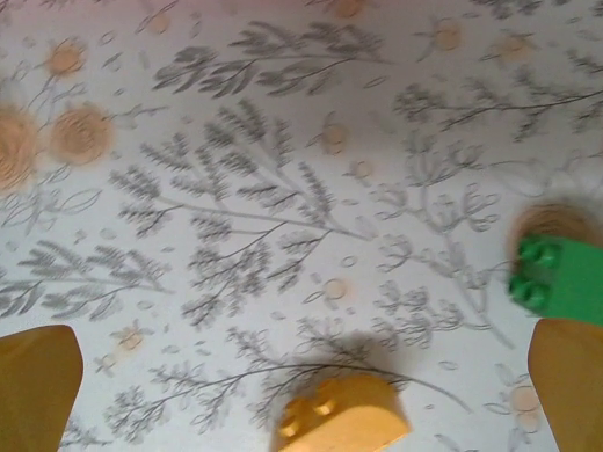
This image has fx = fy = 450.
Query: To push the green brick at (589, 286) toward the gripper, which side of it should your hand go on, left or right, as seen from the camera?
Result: right
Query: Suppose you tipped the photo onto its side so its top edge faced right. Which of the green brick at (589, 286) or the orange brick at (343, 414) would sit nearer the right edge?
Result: the green brick
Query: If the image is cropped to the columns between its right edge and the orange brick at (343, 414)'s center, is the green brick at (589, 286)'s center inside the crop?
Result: yes
